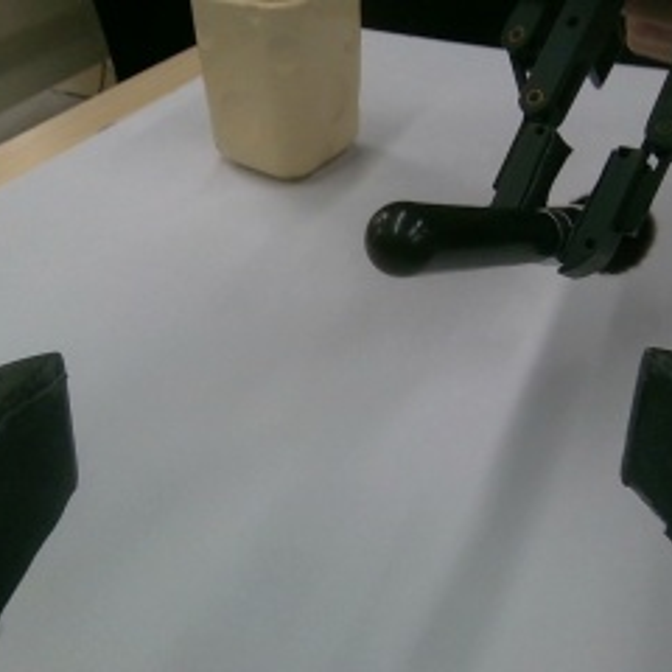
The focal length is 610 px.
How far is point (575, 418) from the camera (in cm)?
24.9
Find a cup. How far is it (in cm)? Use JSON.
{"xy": [278, 77], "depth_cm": 34.4}
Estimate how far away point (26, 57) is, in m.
1.508
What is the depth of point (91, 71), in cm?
168.2
